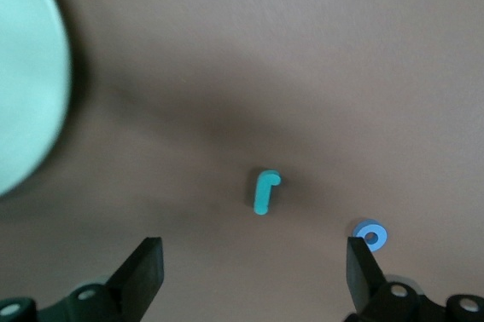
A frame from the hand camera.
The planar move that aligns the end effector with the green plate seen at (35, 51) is 0.131 m left and 0.100 m up.
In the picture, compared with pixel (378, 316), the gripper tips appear higher.
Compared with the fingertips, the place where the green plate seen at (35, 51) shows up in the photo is higher.
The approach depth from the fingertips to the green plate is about 0.037 m.
